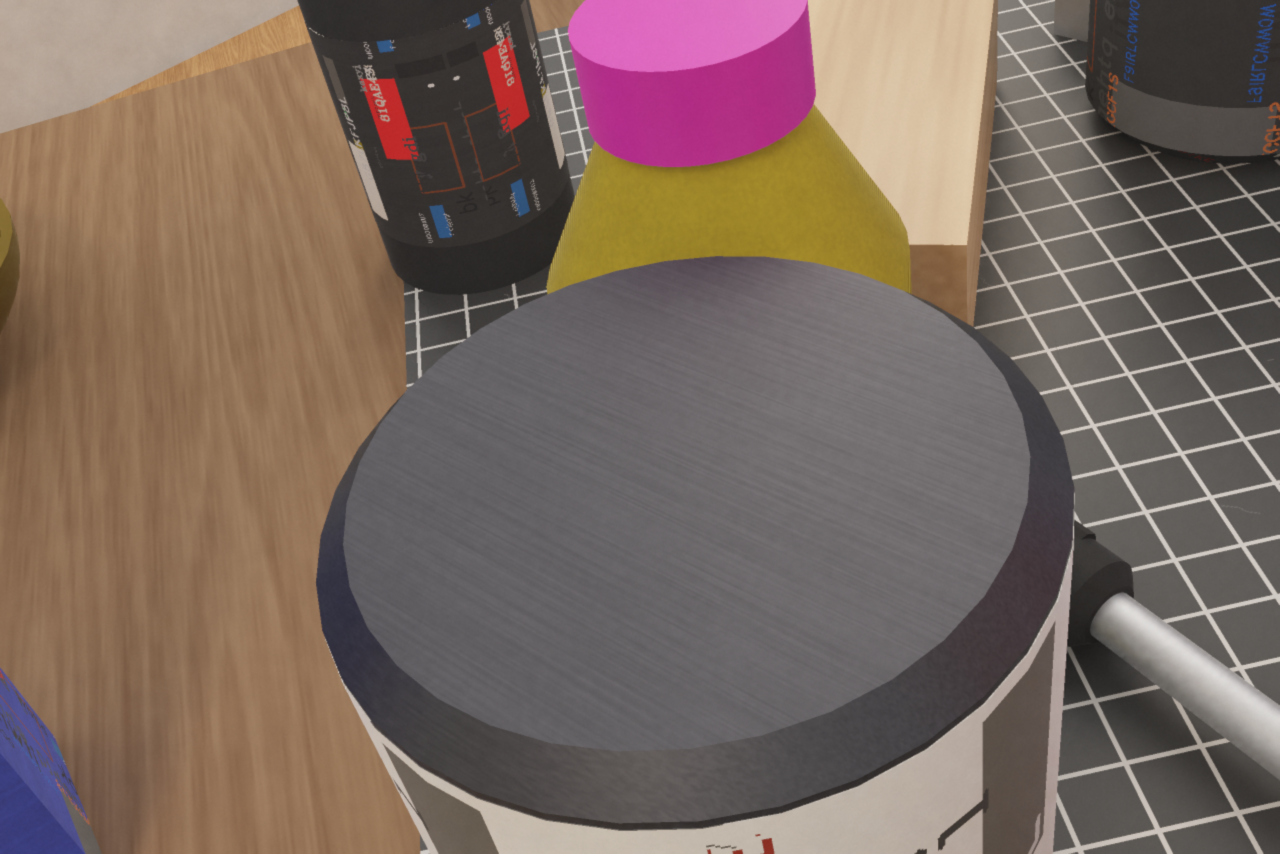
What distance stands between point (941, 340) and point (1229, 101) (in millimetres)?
221

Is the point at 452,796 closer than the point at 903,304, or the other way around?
the point at 452,796

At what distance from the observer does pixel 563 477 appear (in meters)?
0.133

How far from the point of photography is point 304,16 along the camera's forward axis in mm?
314

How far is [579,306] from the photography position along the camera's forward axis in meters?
0.153

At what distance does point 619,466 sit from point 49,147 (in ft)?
1.269

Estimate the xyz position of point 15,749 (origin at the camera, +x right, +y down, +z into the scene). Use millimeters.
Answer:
(-101, 52, 220)

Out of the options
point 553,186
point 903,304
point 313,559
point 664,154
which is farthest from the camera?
point 553,186

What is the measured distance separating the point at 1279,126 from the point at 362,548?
0.896ft

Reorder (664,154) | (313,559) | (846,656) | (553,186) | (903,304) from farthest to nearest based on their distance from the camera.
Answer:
1. (553,186)
2. (313,559)
3. (664,154)
4. (903,304)
5. (846,656)

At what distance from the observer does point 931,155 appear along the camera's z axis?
0.971ft

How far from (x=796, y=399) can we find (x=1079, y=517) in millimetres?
145

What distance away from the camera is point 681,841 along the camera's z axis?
0.359ft

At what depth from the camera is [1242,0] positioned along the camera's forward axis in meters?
0.303

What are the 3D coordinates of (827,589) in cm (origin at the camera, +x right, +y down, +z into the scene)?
(1.6, 1.4, 11.7)

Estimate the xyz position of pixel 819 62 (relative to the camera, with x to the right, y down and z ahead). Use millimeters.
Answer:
(44, -89, 334)

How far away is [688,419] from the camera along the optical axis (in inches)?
5.35

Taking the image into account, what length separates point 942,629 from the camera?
11.2cm

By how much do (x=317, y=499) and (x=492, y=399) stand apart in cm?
17.0

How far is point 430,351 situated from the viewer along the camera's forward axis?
335 mm

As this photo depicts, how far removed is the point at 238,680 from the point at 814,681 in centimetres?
18.5
